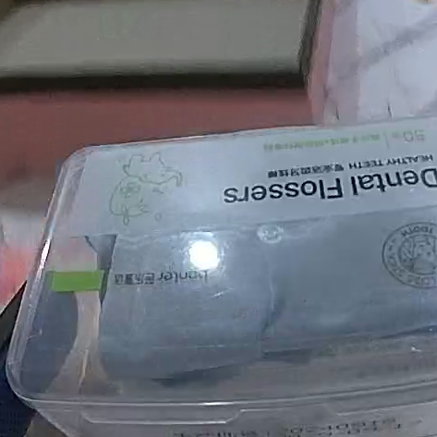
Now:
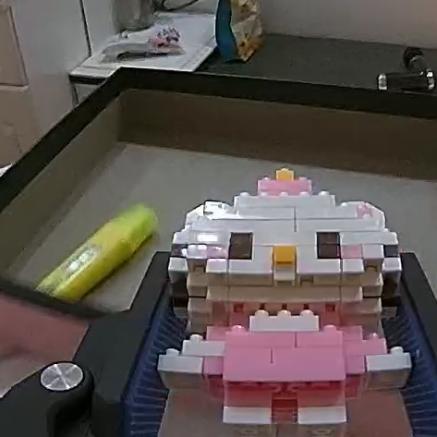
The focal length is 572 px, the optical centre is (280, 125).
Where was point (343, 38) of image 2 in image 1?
out of view
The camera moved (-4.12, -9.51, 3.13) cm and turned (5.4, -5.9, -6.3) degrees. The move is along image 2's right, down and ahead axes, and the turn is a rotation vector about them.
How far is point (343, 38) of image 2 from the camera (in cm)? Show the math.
Same point in image 1: out of view, so can't triangulate
Depth ≈ 146.5 cm
